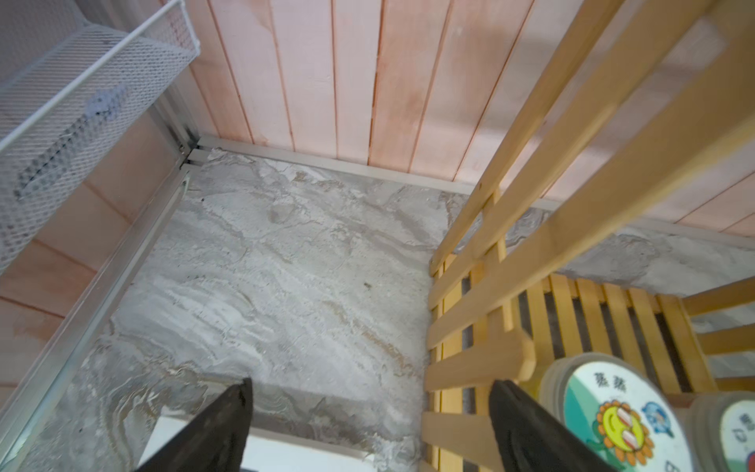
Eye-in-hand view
- What's the hand-relative offset to the sunflower-sticker lid @ (x=619, y=417) in millimeters?
- Right 150mm, down 72mm, forward 35mm.
